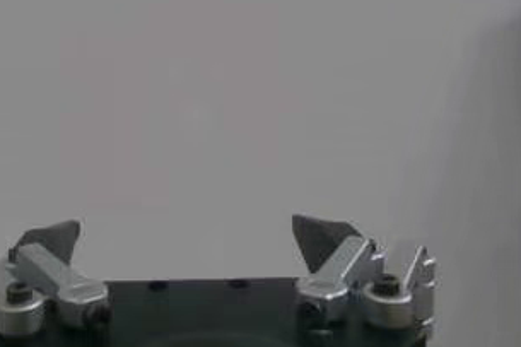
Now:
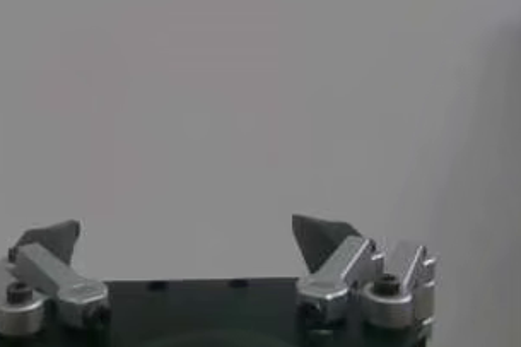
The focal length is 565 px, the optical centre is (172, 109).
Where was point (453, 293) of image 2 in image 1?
[452, 288]
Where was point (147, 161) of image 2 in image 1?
[146, 170]
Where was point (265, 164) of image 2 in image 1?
[261, 169]
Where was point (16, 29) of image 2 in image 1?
[12, 44]
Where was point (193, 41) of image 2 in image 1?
[187, 50]
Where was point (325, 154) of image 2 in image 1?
[320, 157]
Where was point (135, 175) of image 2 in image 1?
[134, 183]
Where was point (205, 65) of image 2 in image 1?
[200, 73]
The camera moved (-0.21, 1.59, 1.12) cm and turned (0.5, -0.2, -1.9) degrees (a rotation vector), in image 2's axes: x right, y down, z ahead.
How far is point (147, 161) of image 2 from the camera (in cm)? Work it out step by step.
Same point in image 1: (146, 170)
Lens distortion: small
Corrected for the turn = (146, 170) rotated by (-0.5, 0.2, 1.9) degrees = (146, 174)
Shift in y = 174 - 161 = 13 px
Pixels from centre = 174 - 109 = 65 px
Depth = (focal length · move down - pixels from centre · move ahead) / shift = (565 · 1.59 - 65 · 1.12) / 13 = (898.35 - 72.8) / 13 = 825.55 / 13 = 63.5 cm
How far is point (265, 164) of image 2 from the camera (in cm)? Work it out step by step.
Same point in image 1: (261, 169)
Lens distortion: small
Corrected for the turn = (261, 169) rotated by (-0.5, 0.2, 1.9) degrees = (261, 177)
Shift in y = 177 - 164 = 13 px
Pixels from centre = 177 - 109 = 68 px
Depth = (focal length · move down - pixels from centre · move ahead) / shift = (565 · 1.59 - 68 · 1.12) / 13 = (898.35 - 76.16) / 13 = 822.19 / 13 = 63.2 cm
